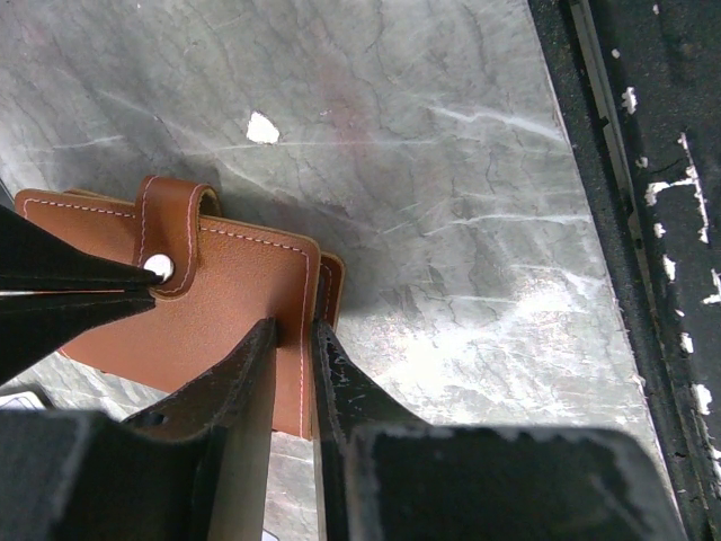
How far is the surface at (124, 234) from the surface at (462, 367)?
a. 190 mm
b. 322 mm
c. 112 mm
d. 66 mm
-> c
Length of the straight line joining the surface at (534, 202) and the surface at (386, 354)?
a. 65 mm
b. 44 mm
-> a
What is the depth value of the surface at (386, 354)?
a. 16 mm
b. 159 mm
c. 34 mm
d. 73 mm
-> b
